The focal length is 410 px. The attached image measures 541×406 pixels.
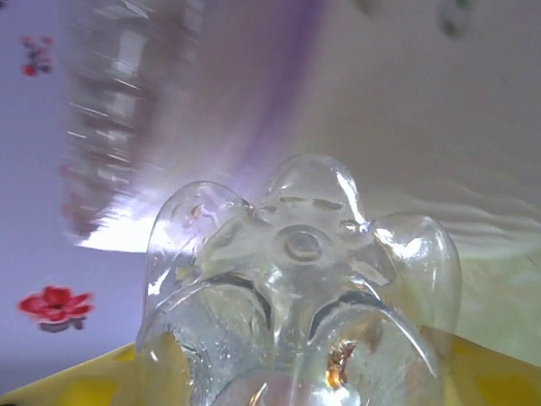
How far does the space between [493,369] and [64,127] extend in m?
0.74

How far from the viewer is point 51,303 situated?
72.3cm

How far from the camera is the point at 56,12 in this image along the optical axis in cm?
65.4

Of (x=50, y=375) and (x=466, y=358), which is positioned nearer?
(x=466, y=358)

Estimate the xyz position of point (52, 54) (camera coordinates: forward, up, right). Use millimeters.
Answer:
(661, 242, -354)

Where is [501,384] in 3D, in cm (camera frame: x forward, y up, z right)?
(6.9, -3.2, 4.1)

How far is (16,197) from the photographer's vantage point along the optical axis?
0.67 m

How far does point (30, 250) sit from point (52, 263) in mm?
42

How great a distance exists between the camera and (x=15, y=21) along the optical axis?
2.065 feet

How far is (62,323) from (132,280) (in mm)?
136

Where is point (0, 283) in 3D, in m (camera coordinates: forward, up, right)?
(0.677, -0.132, -0.443)

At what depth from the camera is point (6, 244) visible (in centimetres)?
67.3

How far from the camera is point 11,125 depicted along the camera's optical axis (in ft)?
2.13

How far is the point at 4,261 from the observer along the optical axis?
67.5 centimetres

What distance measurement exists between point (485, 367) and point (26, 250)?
0.76 meters

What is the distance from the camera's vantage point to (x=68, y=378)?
77mm

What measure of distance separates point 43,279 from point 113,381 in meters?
0.74

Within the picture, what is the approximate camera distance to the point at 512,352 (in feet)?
0.96

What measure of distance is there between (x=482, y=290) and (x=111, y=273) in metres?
0.65
